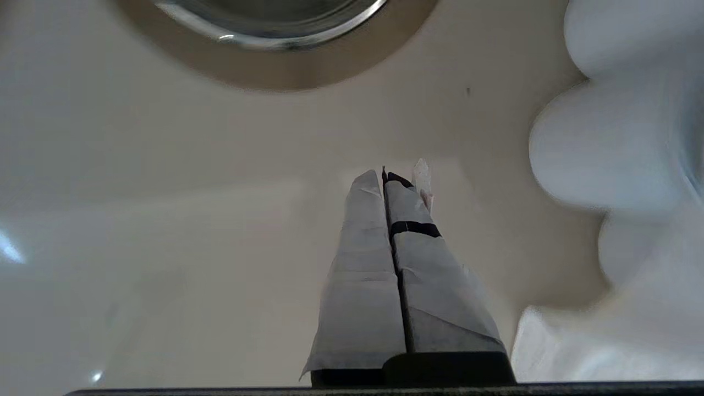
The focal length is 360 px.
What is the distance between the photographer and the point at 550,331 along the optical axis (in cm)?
32.0

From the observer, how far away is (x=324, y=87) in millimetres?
294

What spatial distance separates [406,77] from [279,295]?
0.698 feet

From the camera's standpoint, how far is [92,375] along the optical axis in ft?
0.945

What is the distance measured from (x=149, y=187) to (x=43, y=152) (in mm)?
83

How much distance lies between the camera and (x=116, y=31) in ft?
0.897

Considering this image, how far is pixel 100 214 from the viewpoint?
0.283 m

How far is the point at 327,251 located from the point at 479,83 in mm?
194

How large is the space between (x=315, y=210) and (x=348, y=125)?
76 millimetres

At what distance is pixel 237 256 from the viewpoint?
296mm

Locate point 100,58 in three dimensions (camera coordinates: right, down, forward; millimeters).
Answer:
(-197, -109, 273)

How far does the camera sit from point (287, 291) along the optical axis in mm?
301

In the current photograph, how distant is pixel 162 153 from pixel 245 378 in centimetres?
19.9

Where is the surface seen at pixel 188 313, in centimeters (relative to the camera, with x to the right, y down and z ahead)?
(-13.7, 9.5, 29.5)

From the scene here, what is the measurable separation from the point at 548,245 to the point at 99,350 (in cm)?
39.3

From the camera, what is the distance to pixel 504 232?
314mm

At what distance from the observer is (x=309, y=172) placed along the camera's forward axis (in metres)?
0.295

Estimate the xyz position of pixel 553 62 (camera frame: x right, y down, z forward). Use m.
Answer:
(0.174, -0.119, 0.307)
